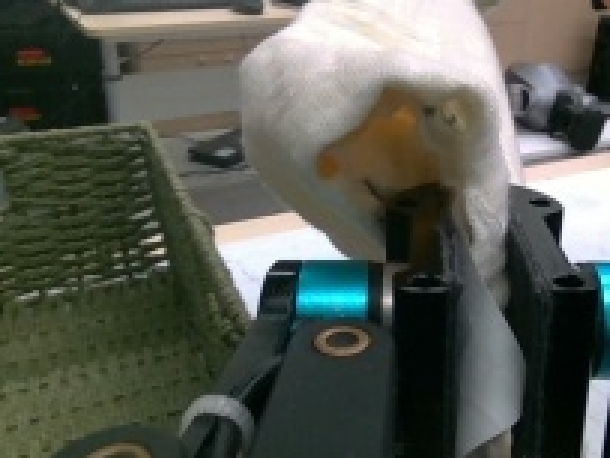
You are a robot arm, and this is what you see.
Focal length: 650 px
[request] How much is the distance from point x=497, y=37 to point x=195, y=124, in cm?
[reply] 150.6cm
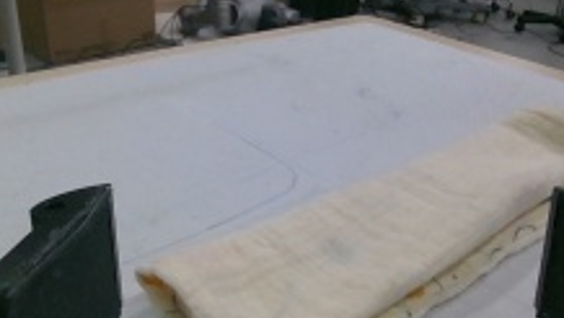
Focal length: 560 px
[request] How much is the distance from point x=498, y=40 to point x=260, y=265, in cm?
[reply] 336.1cm
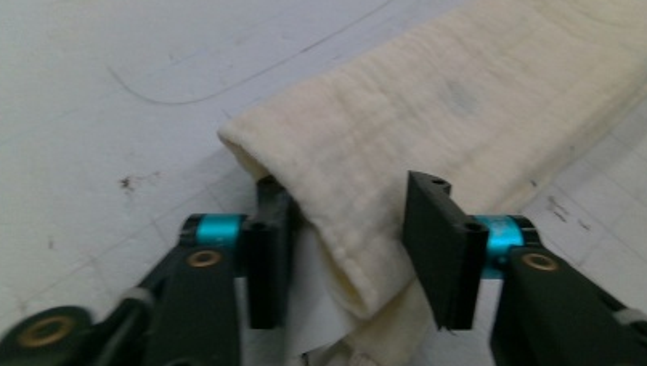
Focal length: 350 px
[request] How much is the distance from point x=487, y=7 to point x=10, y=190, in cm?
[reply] 18.4cm
